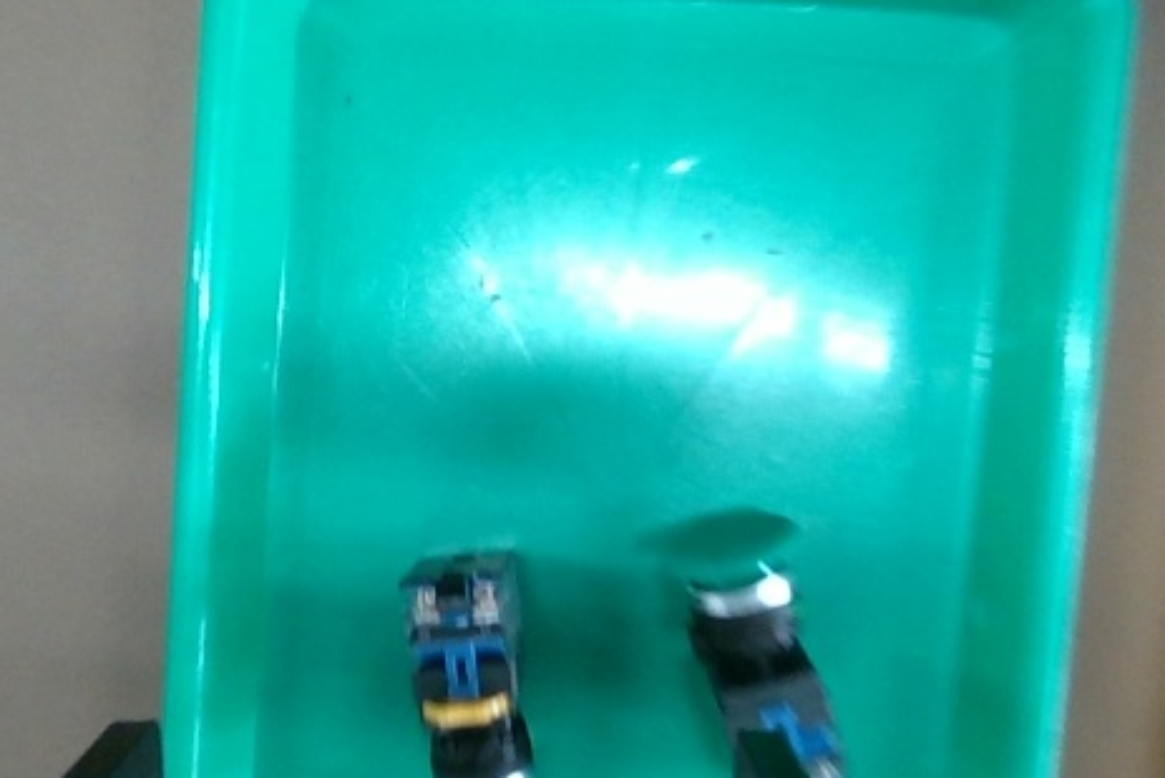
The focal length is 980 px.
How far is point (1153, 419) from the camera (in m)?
0.274
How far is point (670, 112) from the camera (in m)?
0.283
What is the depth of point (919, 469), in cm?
28.0
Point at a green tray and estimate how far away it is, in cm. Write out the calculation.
Location: (642, 122)
Edges: (180, 431), (1087, 480)
Span in the image = √((1087 − 180)² + (480 − 431)²) = 908 px
Physical span ≈ 24.7 cm
Distance = focal length × physical span / span in the image = 980 × 24.7 / 908 = 26.7 cm
